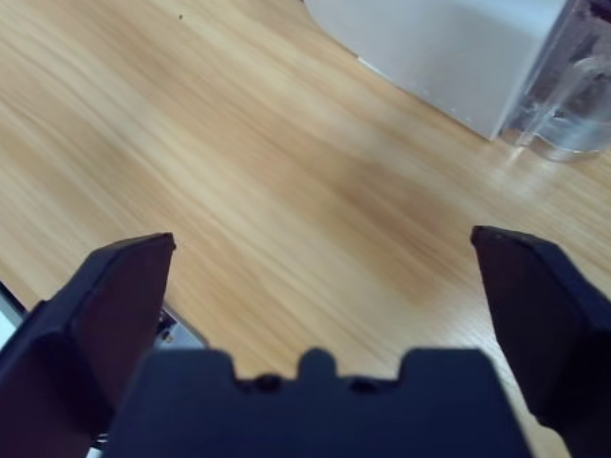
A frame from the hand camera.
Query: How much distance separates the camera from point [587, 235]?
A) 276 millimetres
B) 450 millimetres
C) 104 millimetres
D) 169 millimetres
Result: A) 276 millimetres
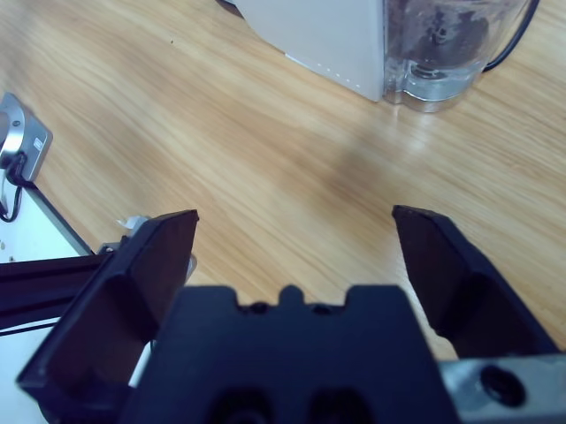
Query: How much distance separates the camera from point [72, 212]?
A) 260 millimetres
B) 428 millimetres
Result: B) 428 millimetres
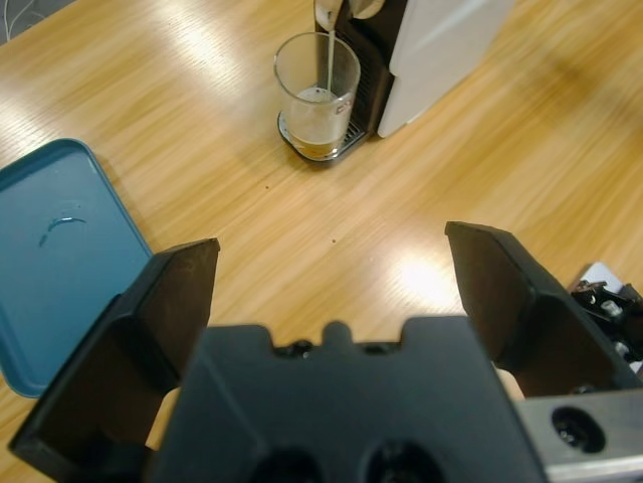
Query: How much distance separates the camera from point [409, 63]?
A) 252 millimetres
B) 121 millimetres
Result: A) 252 millimetres
